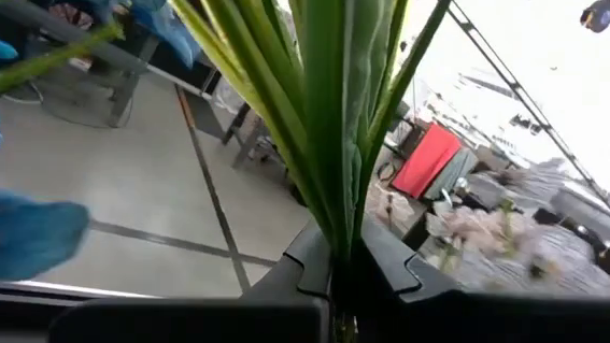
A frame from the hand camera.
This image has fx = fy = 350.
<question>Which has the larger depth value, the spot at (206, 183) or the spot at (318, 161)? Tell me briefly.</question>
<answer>That would be the spot at (206, 183).</answer>
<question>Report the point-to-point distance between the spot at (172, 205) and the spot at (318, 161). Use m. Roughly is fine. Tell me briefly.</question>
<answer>2.4 meters</answer>
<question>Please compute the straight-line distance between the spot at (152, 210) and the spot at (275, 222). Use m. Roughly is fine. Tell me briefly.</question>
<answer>roughly 1.1 meters</answer>
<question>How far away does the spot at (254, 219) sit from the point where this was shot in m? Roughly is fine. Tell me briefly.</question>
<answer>2.8 meters, roughly.</answer>
